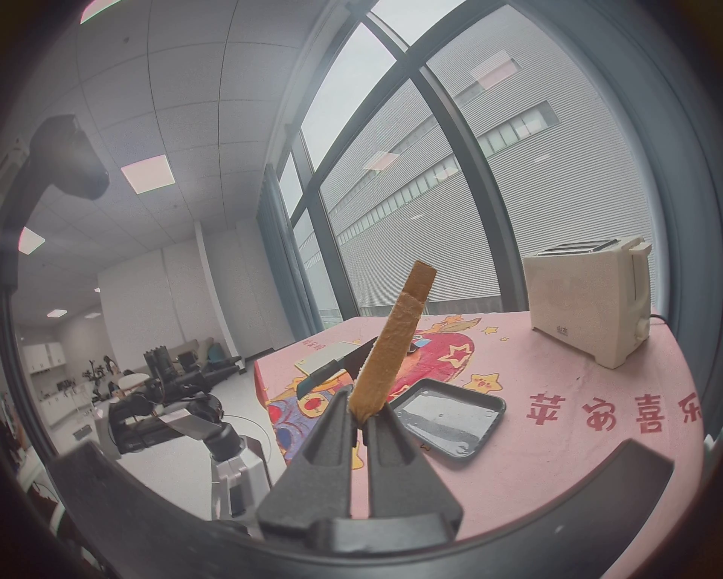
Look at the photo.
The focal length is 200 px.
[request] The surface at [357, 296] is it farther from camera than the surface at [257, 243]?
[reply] No.
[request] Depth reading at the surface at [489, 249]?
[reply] Approx. 0.75 metres.
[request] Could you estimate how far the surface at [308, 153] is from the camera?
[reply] Approx. 1.83 metres.
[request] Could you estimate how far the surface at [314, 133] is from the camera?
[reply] Approx. 1.61 metres.
